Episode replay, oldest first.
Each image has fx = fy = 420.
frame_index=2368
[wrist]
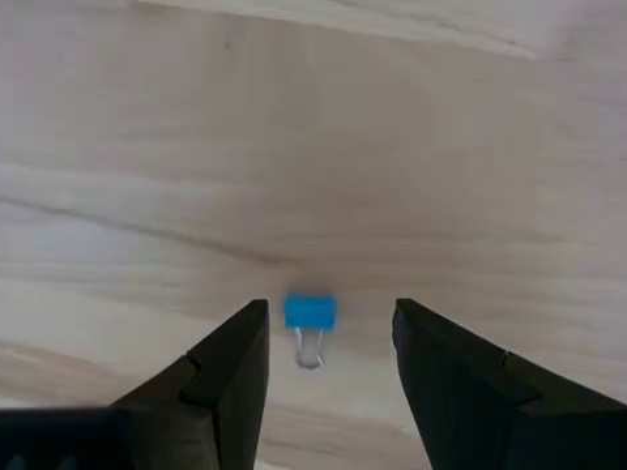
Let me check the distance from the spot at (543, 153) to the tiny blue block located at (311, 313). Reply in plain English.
Straight line: 7.8 centimetres.

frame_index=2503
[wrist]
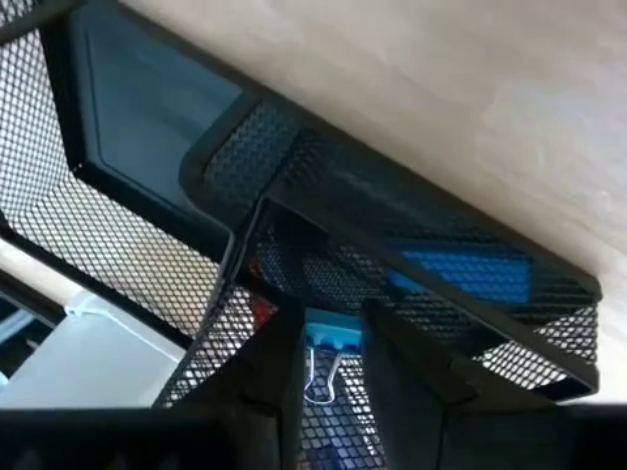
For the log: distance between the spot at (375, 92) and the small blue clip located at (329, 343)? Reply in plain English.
My estimate is 6.8 centimetres.

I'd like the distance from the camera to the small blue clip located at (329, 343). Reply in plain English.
Its depth is about 10.5 centimetres.

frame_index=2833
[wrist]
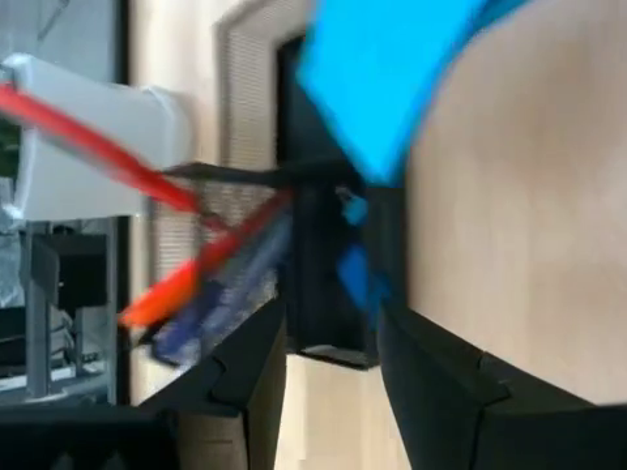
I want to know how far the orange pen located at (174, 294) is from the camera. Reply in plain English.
Estimated at 21.7 centimetres.

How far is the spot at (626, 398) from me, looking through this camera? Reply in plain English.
Close to 16.1 centimetres.

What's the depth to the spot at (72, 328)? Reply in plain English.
About 261.6 centimetres.

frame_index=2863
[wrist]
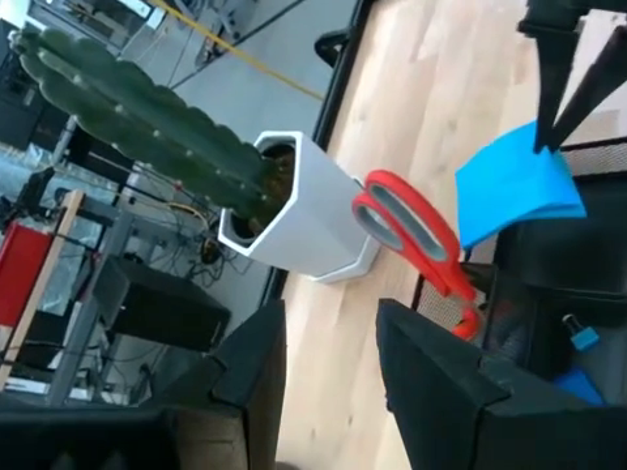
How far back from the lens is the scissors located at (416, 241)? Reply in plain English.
Close to 26.1 centimetres.

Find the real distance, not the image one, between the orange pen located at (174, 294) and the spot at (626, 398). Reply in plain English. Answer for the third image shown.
Best guess: 19.9 centimetres.

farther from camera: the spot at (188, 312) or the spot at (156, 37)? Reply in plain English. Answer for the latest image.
The spot at (156, 37) is deeper.

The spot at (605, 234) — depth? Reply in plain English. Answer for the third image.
16.7 centimetres.

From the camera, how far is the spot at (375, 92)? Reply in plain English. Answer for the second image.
11.8 centimetres, roughly.

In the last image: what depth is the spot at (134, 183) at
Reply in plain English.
Maybe 316.1 centimetres.

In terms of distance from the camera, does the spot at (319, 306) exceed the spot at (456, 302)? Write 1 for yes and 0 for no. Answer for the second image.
1

